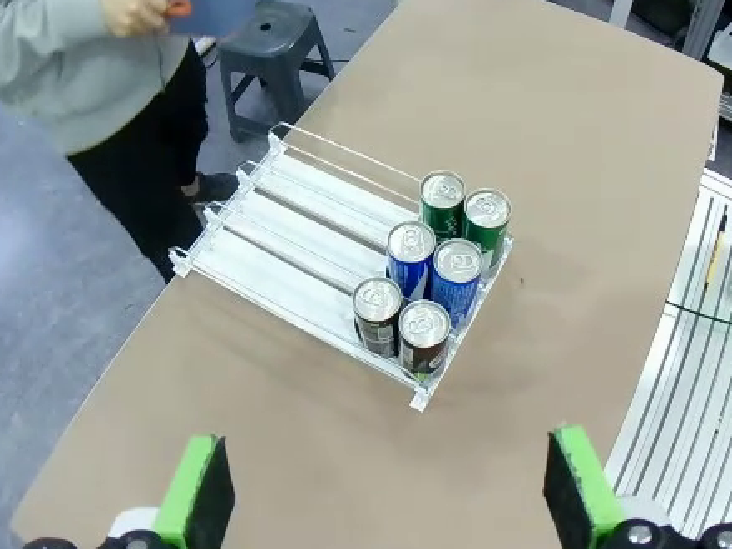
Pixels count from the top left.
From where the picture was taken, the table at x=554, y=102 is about 88.7cm away.
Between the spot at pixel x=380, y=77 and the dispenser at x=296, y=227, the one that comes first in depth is the dispenser at x=296, y=227.
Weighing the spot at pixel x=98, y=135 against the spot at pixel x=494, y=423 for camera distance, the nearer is the spot at pixel x=494, y=423.
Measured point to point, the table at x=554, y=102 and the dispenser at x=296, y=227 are 45.0cm apart.
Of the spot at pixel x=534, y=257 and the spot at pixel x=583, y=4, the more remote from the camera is the spot at pixel x=583, y=4.
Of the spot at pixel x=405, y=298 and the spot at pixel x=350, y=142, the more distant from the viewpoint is the spot at pixel x=350, y=142.
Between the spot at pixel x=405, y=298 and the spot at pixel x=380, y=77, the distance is 42.3cm.
